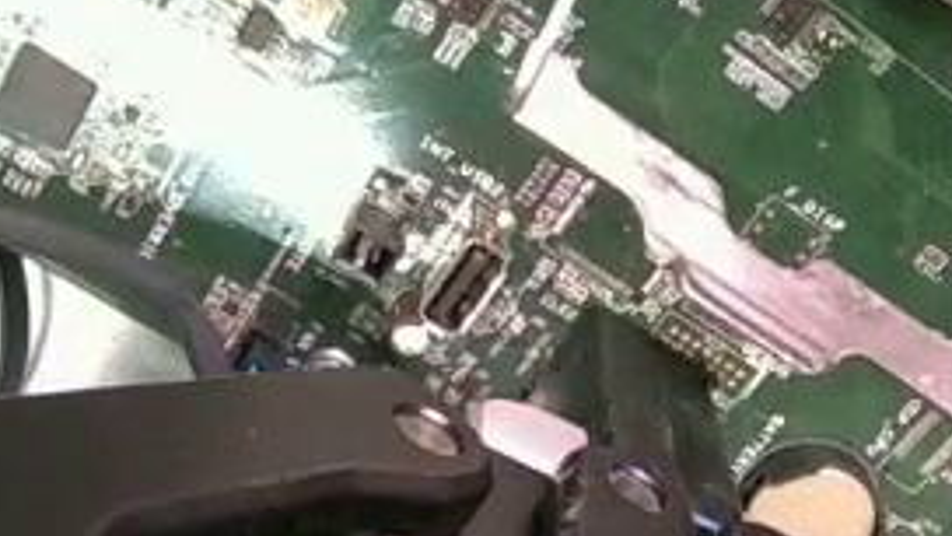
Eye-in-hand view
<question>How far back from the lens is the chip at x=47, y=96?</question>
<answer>Roughly 18.3 centimetres</answer>
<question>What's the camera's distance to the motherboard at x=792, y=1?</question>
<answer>Roughly 17.5 centimetres</answer>
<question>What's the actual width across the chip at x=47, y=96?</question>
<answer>Roughly 1.1 centimetres</answer>
